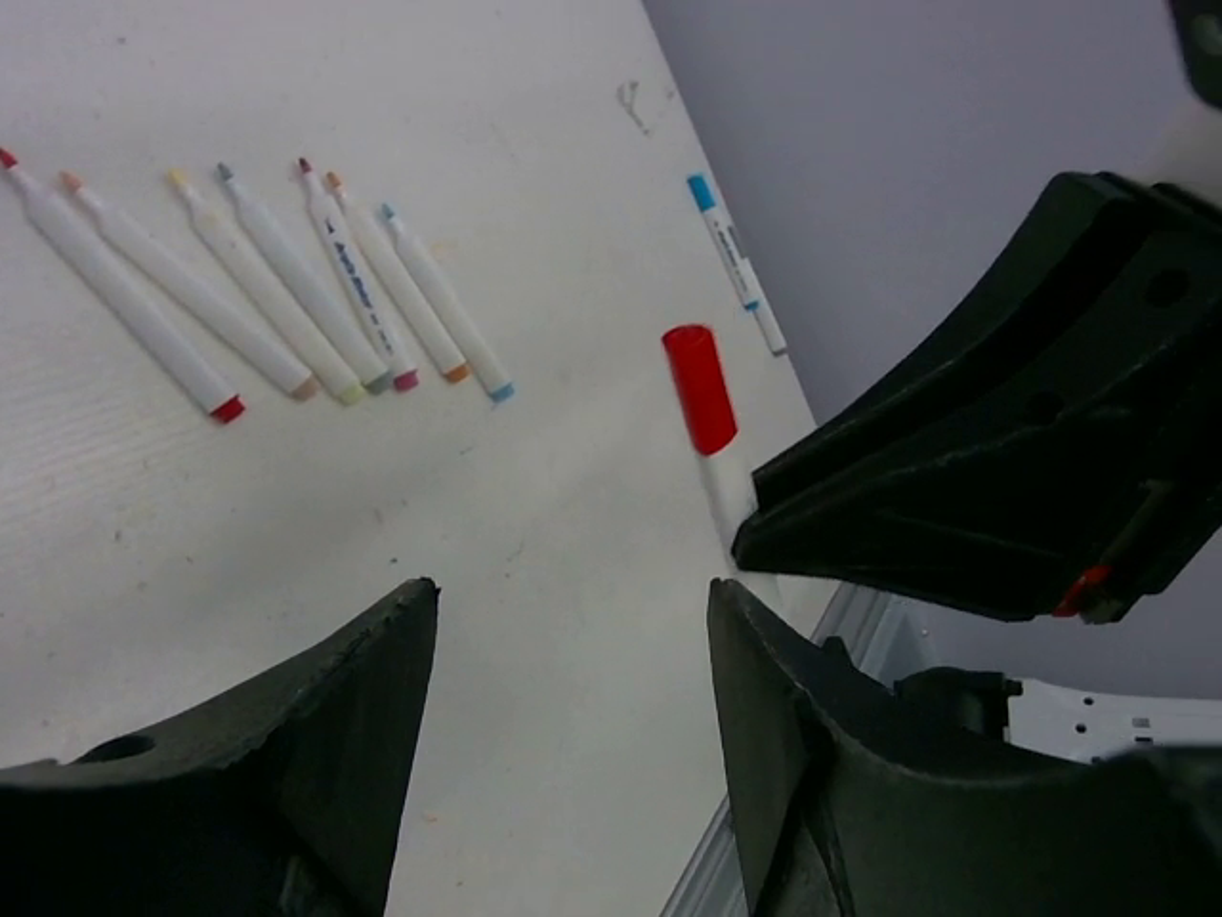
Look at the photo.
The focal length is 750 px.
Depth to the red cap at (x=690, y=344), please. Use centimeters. 16.6 cm.
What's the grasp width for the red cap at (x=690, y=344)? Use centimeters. 1.1 cm.
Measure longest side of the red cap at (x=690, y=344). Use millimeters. 31 mm.
